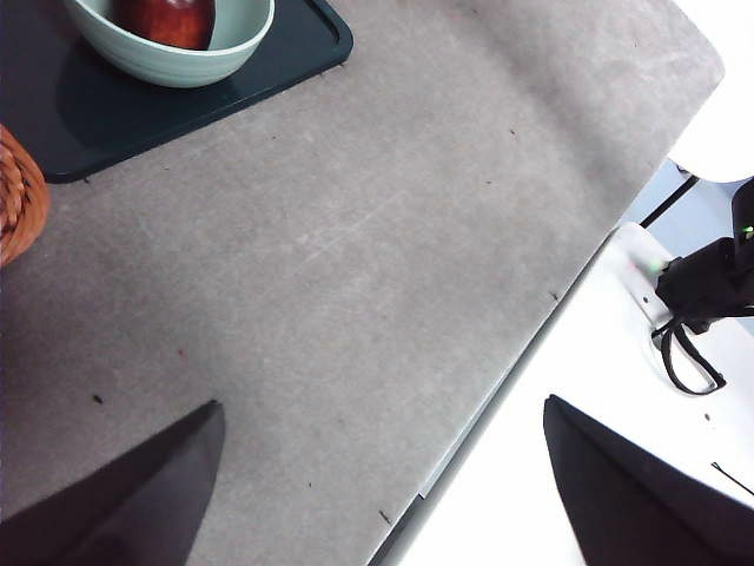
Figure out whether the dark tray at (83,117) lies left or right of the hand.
left
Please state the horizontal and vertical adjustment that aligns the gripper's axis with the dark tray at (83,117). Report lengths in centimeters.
17.5 left, 5.2 up
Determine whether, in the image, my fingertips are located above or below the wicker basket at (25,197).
below
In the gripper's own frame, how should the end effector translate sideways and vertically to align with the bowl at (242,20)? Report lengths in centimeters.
9.4 left, 10.9 up
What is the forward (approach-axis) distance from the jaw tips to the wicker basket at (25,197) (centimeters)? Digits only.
11.3
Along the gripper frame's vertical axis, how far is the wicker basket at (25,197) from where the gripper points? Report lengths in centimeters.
2.7 up
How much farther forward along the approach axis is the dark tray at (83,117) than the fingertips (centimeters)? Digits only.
21.7
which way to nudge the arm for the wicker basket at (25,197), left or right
left
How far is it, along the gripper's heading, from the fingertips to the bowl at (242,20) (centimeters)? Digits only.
28.2
